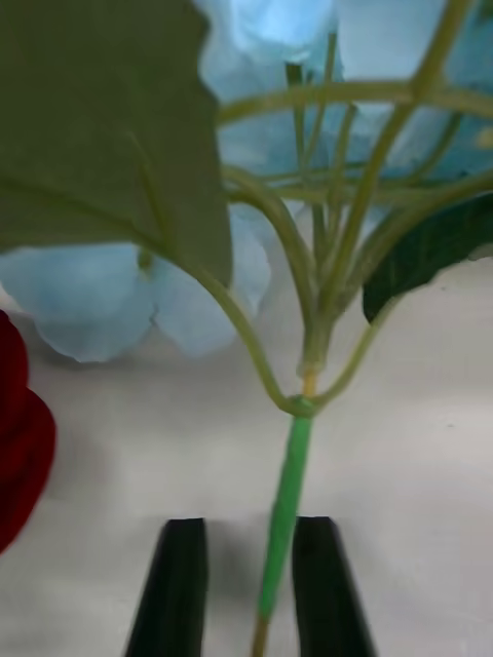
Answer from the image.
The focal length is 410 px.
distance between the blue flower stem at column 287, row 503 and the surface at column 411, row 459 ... 1.4 in
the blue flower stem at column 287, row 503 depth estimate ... 4.2 in
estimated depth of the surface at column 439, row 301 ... 4.3 in
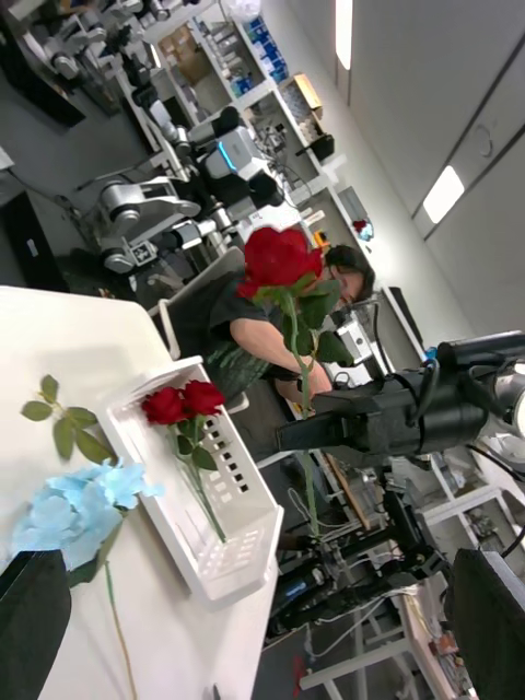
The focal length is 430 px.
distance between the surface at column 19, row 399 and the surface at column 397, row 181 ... 229.5 in
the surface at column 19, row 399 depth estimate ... 21.0 in
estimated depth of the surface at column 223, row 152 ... 79.9 in
